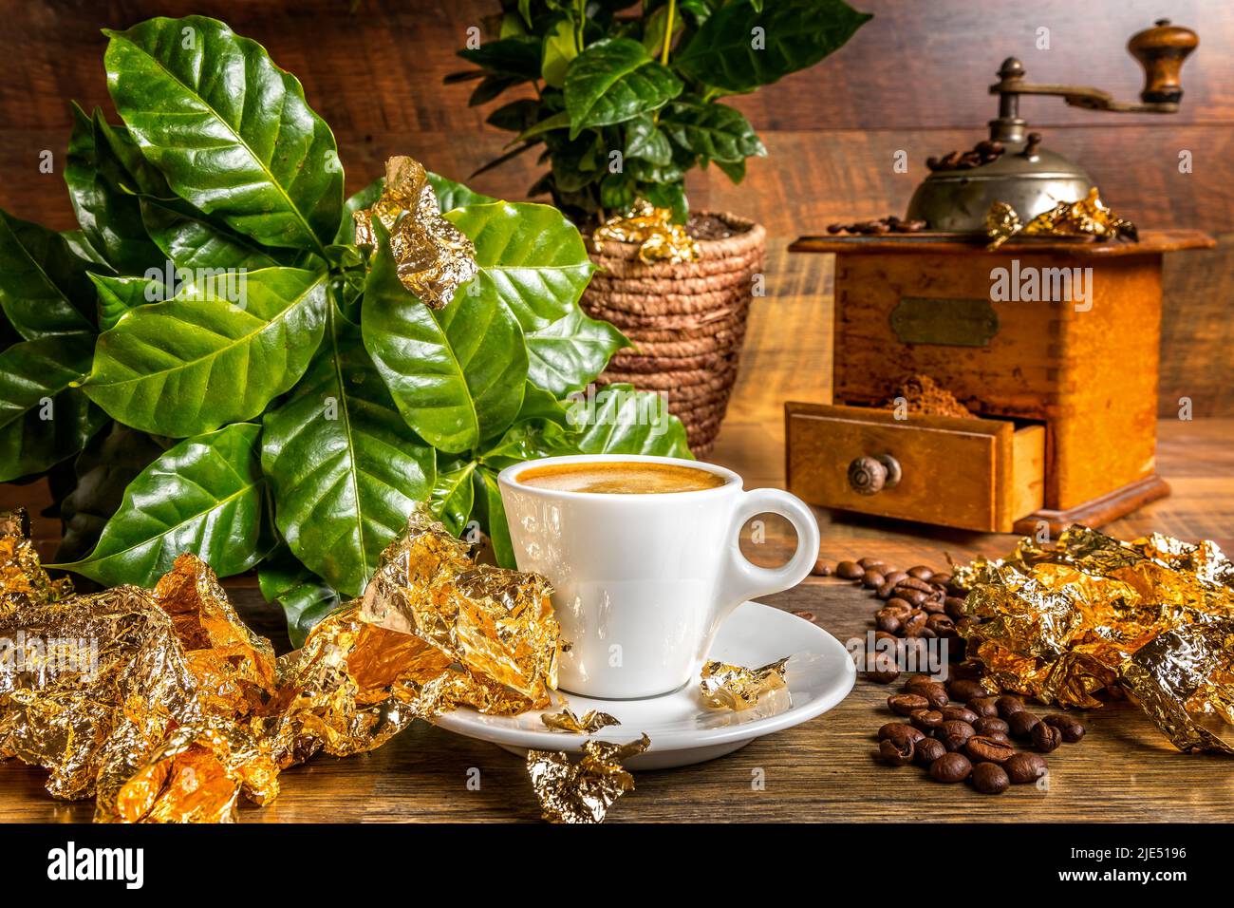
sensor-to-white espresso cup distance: 0.469 meters.
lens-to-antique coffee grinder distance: 0.690 meters.
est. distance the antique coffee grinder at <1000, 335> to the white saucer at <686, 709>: 0.280 meters.
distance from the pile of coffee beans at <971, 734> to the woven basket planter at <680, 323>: 0.301 meters.
